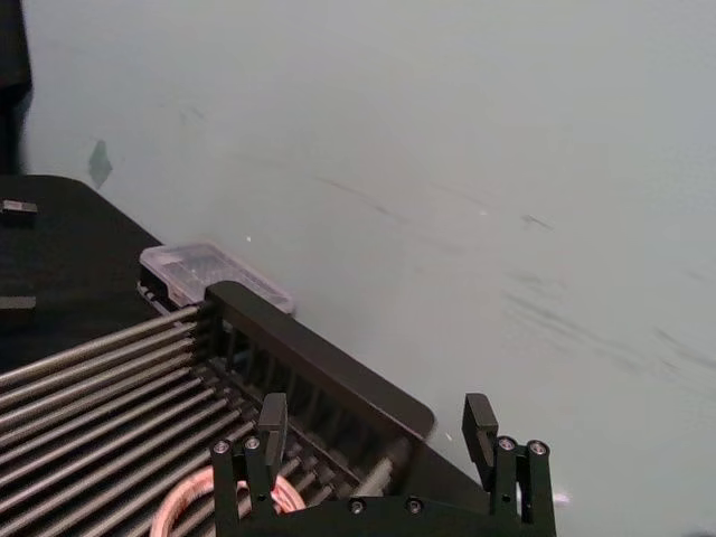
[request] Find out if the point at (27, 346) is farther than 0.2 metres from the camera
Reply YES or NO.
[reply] YES
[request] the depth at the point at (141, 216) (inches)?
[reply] Approx. 25.3 inches
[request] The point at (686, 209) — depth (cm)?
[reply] Approx. 26.2 centimetres
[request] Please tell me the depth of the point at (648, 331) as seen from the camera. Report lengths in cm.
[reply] Approx. 28.6 centimetres
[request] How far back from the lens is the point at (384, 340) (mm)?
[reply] Approx. 419 millimetres
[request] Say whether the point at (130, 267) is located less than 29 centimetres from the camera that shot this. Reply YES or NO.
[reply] NO
